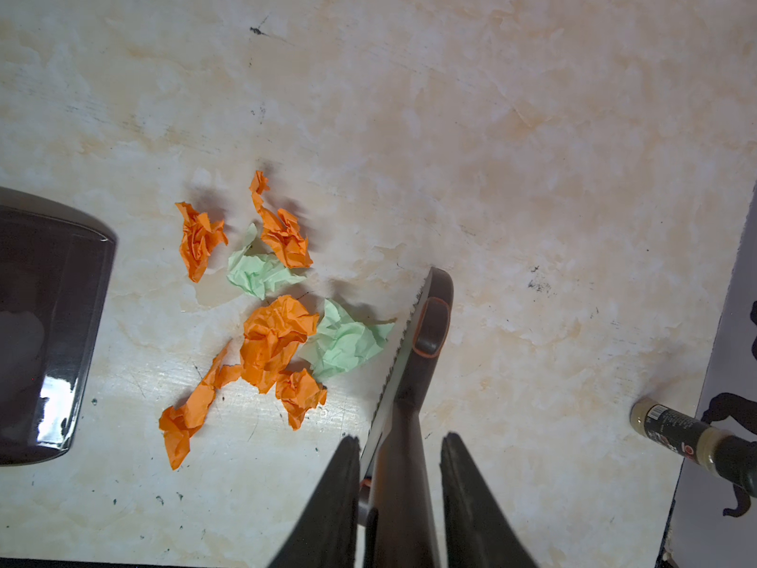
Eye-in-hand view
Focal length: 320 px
Moving the dustpan the greatest distance sideways to touch a side border, which border, right or left, would it touch? Answer: Right.
On which side should I place a label so it stays clear of the dustpan, left or right? Answer: Right.
